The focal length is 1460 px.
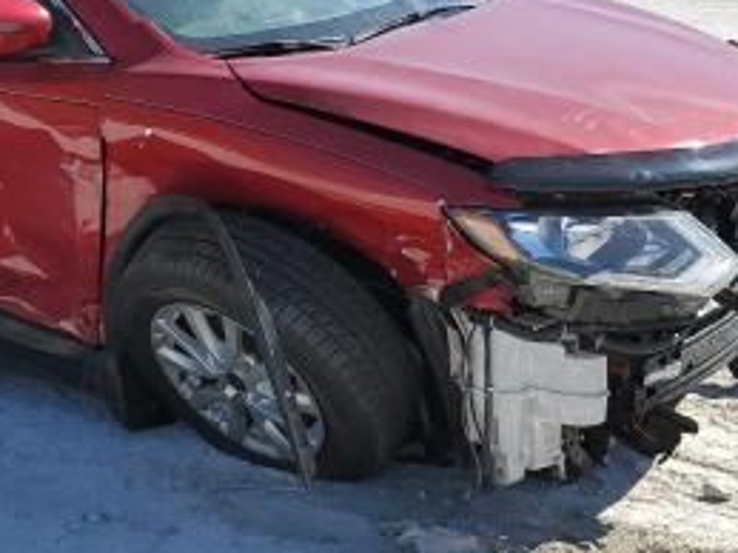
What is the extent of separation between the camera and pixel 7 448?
159 inches

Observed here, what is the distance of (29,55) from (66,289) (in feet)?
2.08

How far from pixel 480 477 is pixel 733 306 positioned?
2.63 feet

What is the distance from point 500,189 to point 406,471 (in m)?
0.99

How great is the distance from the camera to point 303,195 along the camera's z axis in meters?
3.49

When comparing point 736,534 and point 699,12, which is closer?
point 736,534

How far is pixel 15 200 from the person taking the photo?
12.8 ft

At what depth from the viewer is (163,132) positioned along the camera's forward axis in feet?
11.9

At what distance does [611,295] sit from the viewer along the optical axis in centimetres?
330

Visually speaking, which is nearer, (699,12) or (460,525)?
(460,525)

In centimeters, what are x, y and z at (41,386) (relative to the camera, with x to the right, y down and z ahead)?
(-101, 34, 445)

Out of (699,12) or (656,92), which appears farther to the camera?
(699,12)

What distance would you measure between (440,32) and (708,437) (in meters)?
1.38

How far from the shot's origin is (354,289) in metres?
3.46

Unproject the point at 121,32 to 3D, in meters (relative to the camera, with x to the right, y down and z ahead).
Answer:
(-0.64, -0.63, 3.72)

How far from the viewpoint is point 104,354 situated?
3.88m

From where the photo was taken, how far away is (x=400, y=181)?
11.0 ft

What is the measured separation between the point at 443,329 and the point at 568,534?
2.21ft

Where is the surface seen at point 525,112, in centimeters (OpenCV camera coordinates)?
(37, -39, 348)

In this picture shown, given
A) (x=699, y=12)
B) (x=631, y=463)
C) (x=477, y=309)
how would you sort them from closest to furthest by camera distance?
(x=477, y=309), (x=631, y=463), (x=699, y=12)

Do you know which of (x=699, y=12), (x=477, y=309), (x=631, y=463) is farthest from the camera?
(x=699, y=12)

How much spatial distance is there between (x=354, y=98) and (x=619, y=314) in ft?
2.63

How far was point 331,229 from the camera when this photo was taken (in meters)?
3.49
